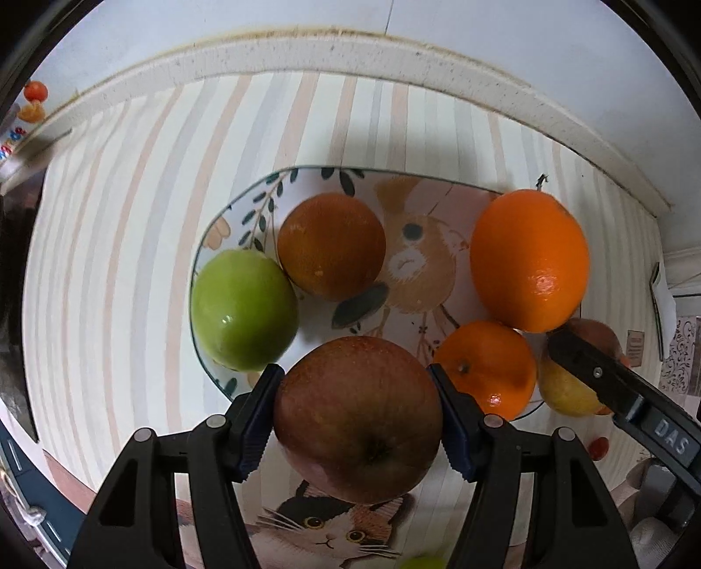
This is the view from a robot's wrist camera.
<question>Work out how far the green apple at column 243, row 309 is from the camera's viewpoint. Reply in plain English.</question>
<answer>Its depth is about 11 centimetres.</answer>
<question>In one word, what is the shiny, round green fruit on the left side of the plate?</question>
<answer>Apple</answer>
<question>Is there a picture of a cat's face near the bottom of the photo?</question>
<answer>Yes, there is</answer>
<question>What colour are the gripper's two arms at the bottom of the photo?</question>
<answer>Black</answer>
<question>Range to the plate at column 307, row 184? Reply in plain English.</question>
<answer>15 centimetres, roughly.</answer>
